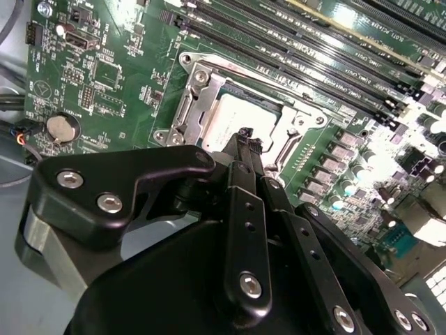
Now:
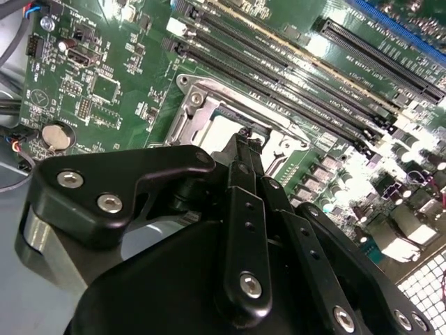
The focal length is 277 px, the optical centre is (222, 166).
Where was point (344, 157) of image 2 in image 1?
[365, 132]
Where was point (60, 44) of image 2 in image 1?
[58, 28]
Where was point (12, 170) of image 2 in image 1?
[18, 165]
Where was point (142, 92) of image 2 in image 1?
[145, 75]
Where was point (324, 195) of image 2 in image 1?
[345, 177]
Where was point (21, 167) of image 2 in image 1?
[29, 162]
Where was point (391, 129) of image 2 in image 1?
[417, 95]
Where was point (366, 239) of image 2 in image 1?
[395, 223]
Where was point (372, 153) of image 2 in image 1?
[396, 124]
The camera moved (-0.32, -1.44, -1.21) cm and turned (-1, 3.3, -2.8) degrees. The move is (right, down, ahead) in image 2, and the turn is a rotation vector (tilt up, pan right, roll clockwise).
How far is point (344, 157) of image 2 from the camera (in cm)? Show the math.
Match in image 1: (365, 132)
Lens distortion: small
Corrected for the turn = (365, 132) rotated by (1, -3.3, 2.8) degrees = (347, 135)
Disparity in y = 135 - 157 = -22 px
Pixels from centre = 135 - 166 = -31 px
Depth = (focal length · move down - pixels from centre · move ahead) / disparity = (277 · (-1.44) - (-31) · (-1.21)) / (-22) = (-398.88 - 37.51) / (-22) = -436.39 / (-22) = 19.8 cm
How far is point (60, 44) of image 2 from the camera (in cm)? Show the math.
Match in image 1: (58, 28)
Lens distortion: small
Corrected for the turn = (58, 28) rotated by (1, -3.3, 2.8) degrees = (41, 8)
Disparity in y = 8 - 44 = -36 px
Pixels from centre = 8 - 166 = -158 px
Depth = (focal length · move down - pixels from centre · move ahead) / disparity = (277 · (-1.44) - (-158) · (-1.21)) / (-36) = (-398.88 - 191.18) / (-36) = -590.06 / (-36) = 16.4 cm
